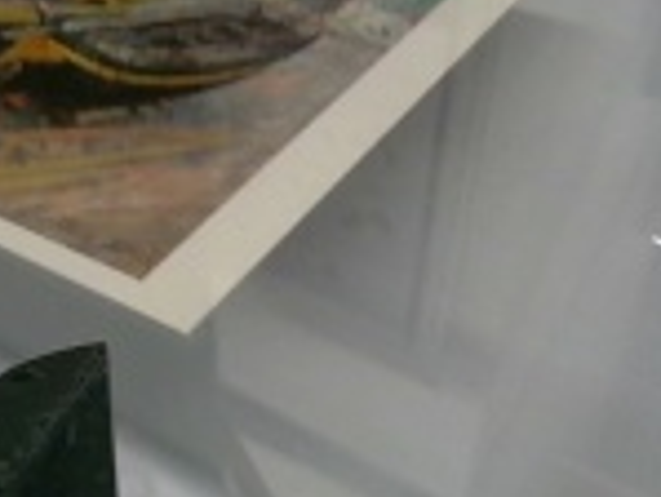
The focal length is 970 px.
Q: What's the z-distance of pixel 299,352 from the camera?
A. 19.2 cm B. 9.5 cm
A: A.
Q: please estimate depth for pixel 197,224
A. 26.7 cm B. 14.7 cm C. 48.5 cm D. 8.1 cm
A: B.
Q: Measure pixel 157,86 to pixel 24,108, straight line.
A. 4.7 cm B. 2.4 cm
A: B.
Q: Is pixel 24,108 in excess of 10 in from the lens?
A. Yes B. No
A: B.
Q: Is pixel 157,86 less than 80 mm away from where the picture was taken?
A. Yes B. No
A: B.
